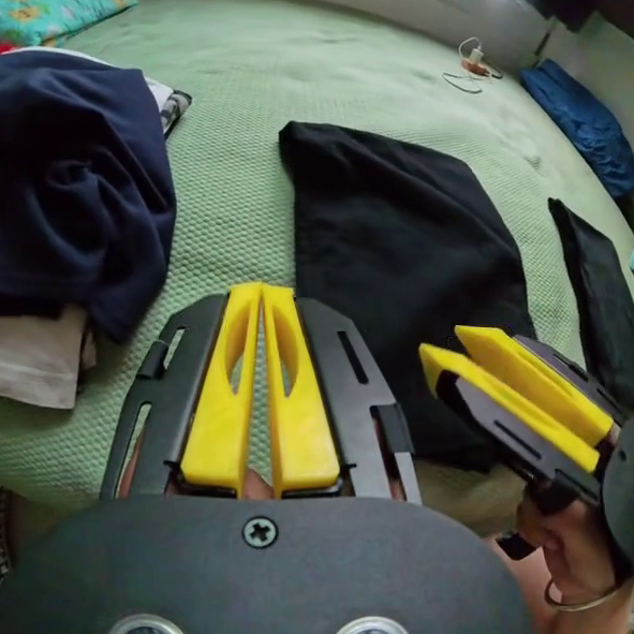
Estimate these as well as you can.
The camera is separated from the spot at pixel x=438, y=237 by 32 centimeters.
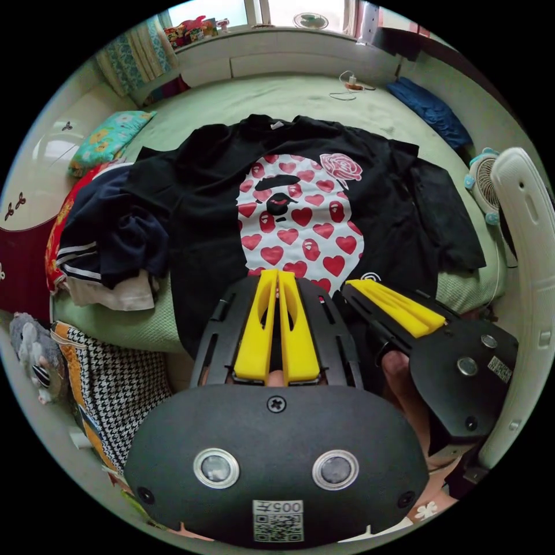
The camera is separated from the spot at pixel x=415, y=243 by 25 centimeters.
